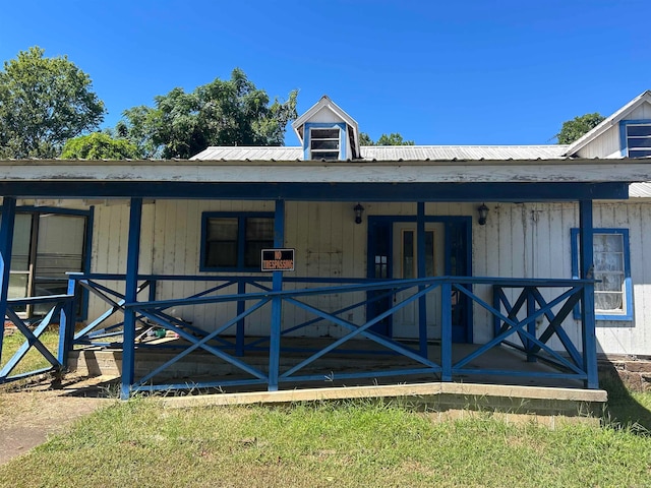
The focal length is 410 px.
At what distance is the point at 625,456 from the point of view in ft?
11.0

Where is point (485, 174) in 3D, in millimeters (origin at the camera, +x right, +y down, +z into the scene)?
(1520, -661, 3848)

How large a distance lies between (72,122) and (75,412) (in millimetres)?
28986

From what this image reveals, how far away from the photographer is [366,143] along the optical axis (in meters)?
28.0

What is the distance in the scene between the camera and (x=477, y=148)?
9828mm

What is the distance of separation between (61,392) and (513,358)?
572 centimetres

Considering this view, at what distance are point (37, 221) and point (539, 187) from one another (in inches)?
358

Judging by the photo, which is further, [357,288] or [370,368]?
[370,368]

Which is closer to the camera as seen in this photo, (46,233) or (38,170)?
(38,170)

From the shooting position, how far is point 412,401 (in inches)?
158

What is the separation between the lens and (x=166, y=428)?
3695mm

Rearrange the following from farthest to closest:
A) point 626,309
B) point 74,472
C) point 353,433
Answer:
1. point 626,309
2. point 353,433
3. point 74,472

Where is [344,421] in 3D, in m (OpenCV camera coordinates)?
(0.18, 1.66, 3.79)

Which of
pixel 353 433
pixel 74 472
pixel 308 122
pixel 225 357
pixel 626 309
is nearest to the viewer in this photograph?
pixel 74 472

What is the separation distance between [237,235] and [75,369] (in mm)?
3084

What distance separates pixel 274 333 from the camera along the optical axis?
4.23 m

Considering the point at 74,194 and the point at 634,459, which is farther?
the point at 74,194

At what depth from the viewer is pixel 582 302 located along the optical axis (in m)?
4.04

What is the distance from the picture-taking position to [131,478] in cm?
292

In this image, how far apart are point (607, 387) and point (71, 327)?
7.66 m

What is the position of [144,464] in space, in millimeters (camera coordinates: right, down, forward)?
(-1388, 1693, 3117)

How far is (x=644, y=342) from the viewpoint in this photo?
666 cm

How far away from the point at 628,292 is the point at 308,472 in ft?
20.8
